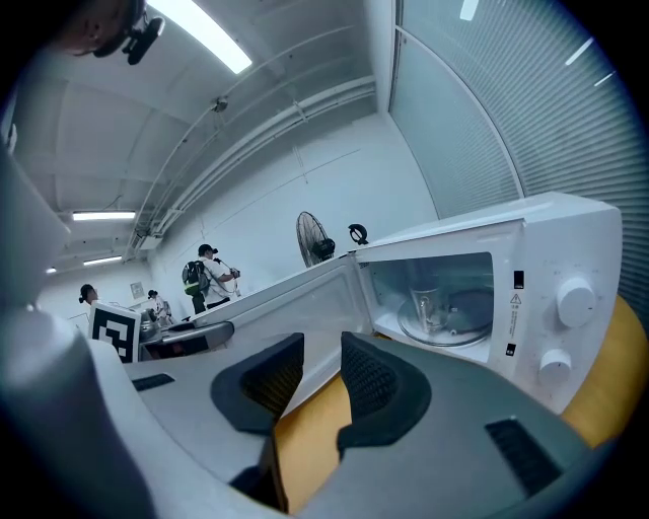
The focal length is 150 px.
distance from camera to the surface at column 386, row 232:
177.3 cm
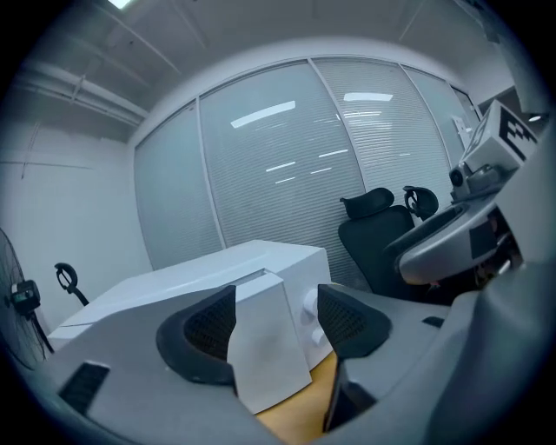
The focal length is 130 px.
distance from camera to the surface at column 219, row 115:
87.9 cm
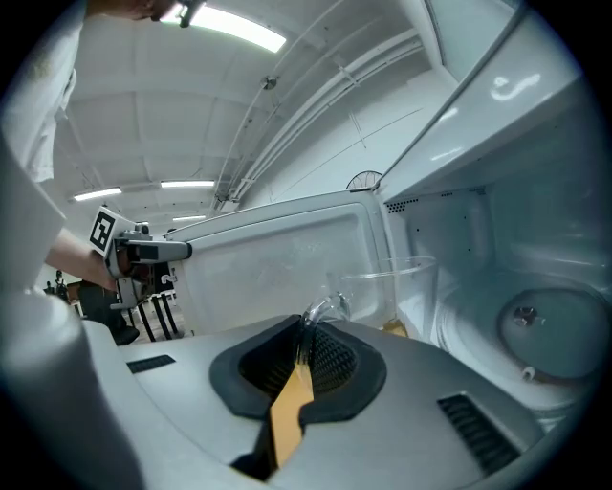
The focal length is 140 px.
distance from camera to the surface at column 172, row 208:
338.9 cm
